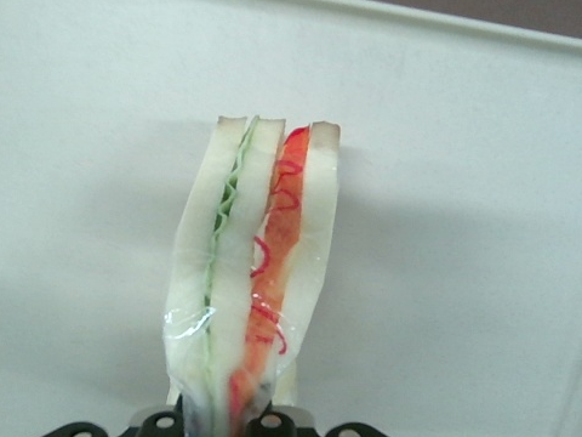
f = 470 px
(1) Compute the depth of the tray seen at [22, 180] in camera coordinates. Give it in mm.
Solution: Approximately 217 mm.
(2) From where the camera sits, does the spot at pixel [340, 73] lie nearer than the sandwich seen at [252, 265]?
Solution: No.
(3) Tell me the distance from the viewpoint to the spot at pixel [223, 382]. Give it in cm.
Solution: Approximately 11.7 cm.
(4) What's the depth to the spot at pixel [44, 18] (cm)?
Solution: Approximately 20.3 cm.
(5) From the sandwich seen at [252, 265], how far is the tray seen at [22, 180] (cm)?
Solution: Approximately 15.0 cm.
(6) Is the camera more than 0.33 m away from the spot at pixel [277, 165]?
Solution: No.
